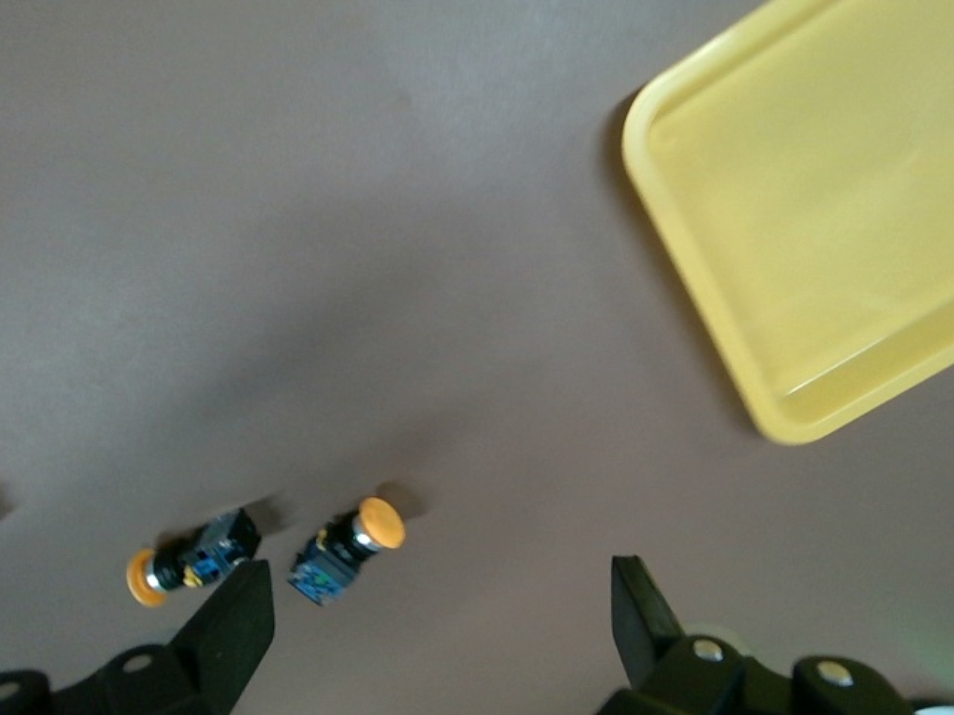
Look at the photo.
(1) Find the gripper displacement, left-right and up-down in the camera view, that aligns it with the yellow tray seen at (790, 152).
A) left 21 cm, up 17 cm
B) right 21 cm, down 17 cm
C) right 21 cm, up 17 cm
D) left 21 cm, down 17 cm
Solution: C) right 21 cm, up 17 cm
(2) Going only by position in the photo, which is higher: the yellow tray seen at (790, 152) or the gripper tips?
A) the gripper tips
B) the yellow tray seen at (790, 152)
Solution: B) the yellow tray seen at (790, 152)
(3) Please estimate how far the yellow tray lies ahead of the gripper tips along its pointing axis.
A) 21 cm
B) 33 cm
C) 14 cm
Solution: A) 21 cm
